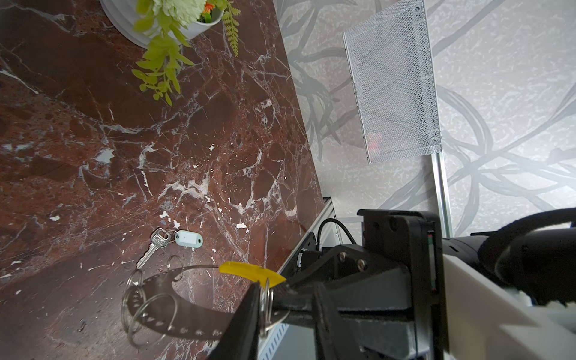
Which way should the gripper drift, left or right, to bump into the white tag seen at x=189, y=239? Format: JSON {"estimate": "left"}
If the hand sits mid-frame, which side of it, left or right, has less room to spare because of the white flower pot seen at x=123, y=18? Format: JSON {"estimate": "left"}
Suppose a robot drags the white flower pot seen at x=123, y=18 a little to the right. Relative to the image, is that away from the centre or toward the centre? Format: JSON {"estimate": "toward the centre"}
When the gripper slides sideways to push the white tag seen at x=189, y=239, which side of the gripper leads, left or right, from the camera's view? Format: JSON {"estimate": "left"}
